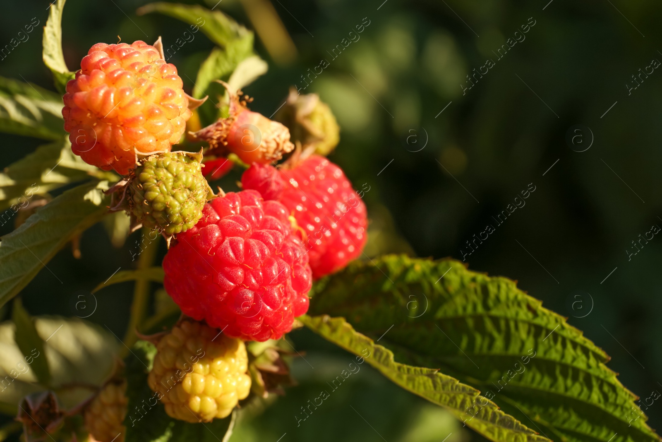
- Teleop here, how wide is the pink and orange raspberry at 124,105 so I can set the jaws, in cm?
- 1.7cm
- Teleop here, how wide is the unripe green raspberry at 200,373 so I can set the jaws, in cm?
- 1.4cm
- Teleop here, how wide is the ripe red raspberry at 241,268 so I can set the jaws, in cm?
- 1.9cm
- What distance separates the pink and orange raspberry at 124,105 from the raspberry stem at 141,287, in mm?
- 44mm
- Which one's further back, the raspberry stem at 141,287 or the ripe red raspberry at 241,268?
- the raspberry stem
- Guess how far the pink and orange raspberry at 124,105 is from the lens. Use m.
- 0.105m
